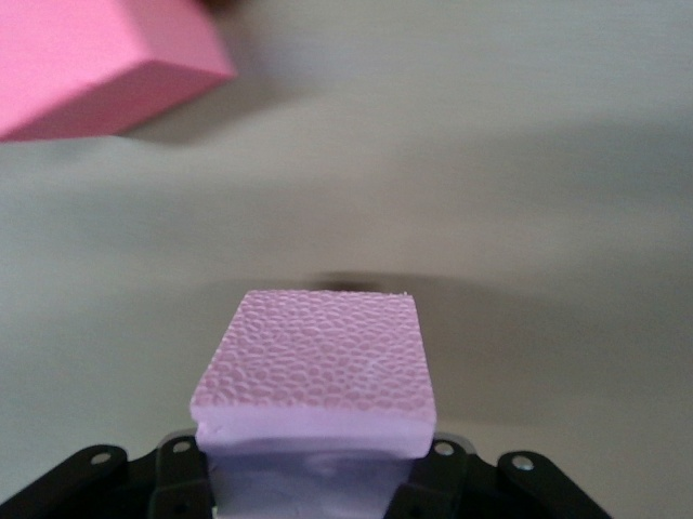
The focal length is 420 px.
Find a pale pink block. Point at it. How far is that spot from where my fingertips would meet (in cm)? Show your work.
Where the fingertips would meet: pixel (323, 422), depth ~ 16.4 cm
Pale pink block: pixel (321, 370), depth ~ 11.3 cm
Ahead = object depth - fingertip depth = 11.3 - 16.4 = -5.1 cm
Right of the fingertips ~ 0.3 cm
Down from the fingertips ~ -3.4 cm
Total distance = sqrt(ahead**2 + right**2 + down**2) = sqrt((-5.1)**2 + 0.3**2 + (-3.4)**2) = 6.1 cm
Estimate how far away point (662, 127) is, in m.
0.148
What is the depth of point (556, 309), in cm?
17.7
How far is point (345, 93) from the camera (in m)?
0.157
